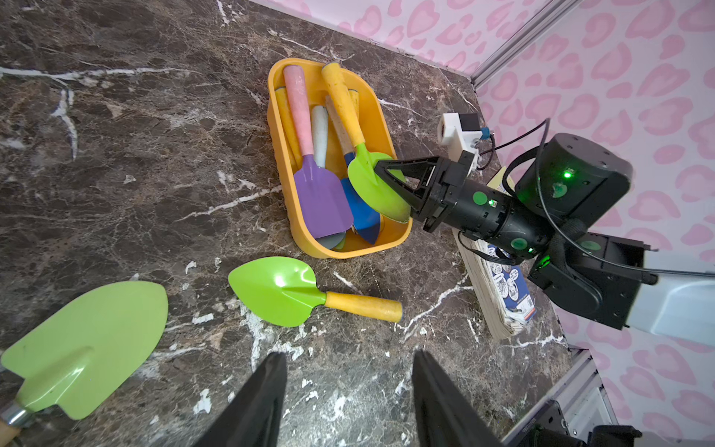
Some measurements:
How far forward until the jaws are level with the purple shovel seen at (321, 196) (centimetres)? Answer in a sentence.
The approach depth from the fingertips to the purple shovel seen at (321, 196) is about 23.7 cm.
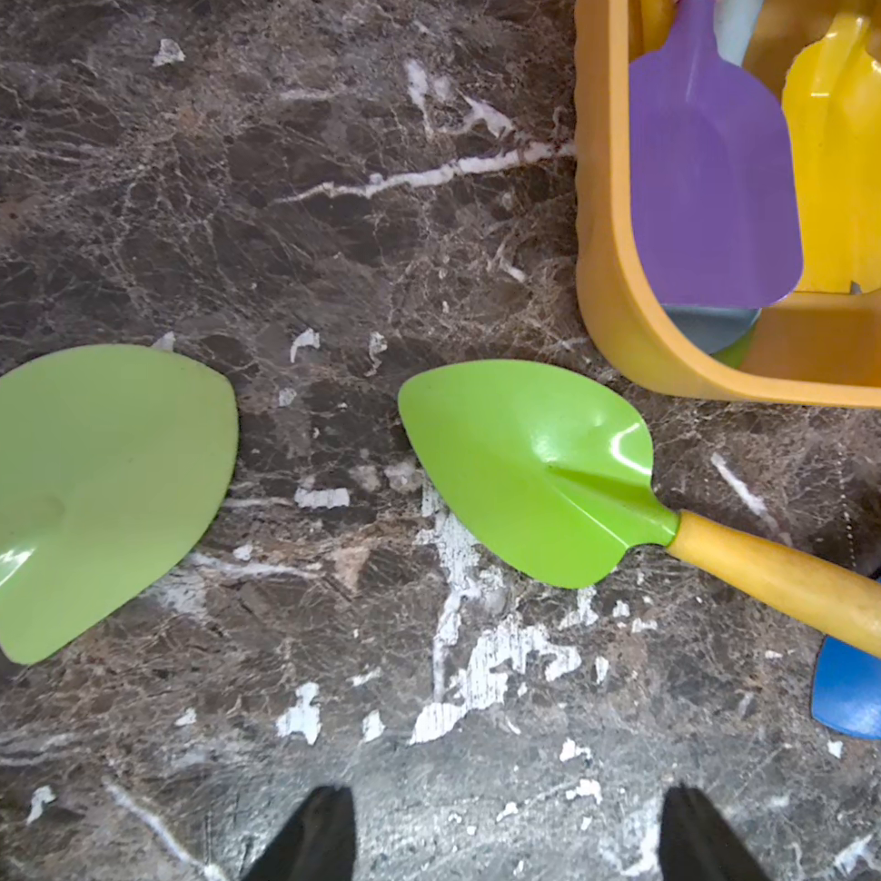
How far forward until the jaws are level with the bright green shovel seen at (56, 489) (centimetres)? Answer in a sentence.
The approach depth from the fingertips to the bright green shovel seen at (56, 489) is about 10.7 cm.
